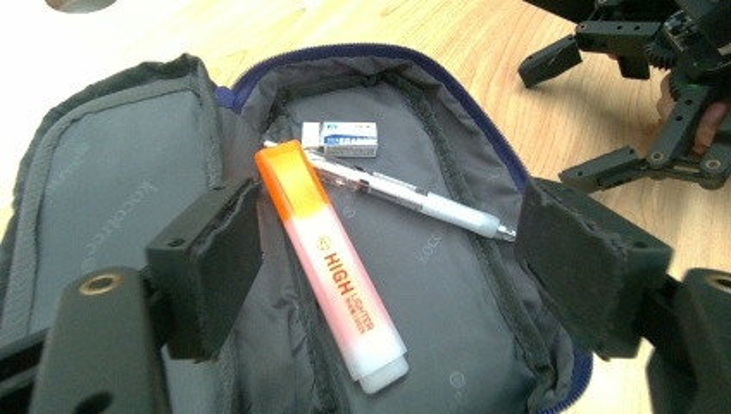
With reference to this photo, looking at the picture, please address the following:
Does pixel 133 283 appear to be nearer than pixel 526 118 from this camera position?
Yes

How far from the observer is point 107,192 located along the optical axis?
0.17 metres

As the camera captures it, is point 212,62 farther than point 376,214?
Yes

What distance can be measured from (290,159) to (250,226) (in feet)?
0.28

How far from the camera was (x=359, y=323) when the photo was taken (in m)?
0.16

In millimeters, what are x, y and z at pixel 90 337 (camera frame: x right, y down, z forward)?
(-43, 20, 58)

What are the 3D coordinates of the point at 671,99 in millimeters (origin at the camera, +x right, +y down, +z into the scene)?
(180, -64, 219)

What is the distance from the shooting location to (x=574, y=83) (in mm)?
295

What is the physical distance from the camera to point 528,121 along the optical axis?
26.7 cm

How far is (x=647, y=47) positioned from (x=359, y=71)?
175 millimetres

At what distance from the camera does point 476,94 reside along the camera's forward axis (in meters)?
0.28

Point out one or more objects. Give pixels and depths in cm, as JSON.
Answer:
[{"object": "pen", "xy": [406, 195], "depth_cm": 19.6}, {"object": "case", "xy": [431, 285], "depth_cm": 18.4}, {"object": "eraser", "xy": [340, 137], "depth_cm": 21.3}, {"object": "highlighter", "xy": [333, 266], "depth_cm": 16.5}]

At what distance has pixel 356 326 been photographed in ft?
0.51

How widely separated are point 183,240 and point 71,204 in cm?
13.4

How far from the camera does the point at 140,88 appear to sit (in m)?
0.20

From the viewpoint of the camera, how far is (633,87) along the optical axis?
0.30 metres

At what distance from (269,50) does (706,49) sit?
10.26 inches

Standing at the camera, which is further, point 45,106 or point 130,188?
point 45,106
